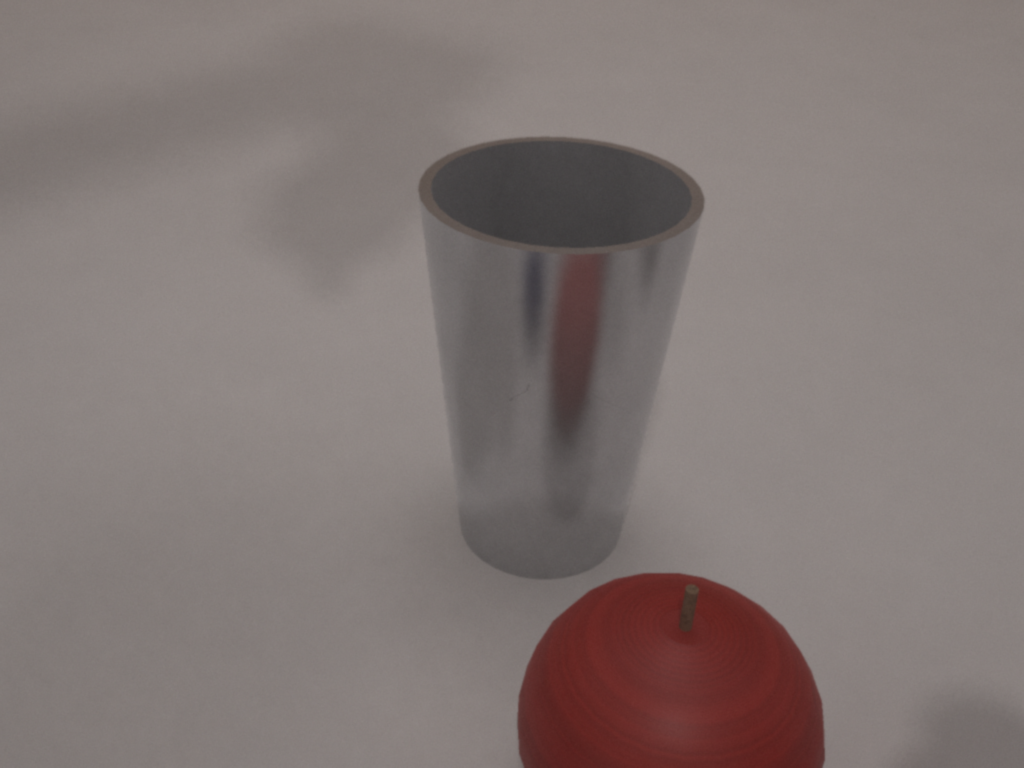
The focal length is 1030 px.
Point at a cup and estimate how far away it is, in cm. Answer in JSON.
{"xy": [552, 335], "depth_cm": 23.4}
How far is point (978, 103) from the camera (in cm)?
64.1
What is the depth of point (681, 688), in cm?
18.9
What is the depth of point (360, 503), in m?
0.31
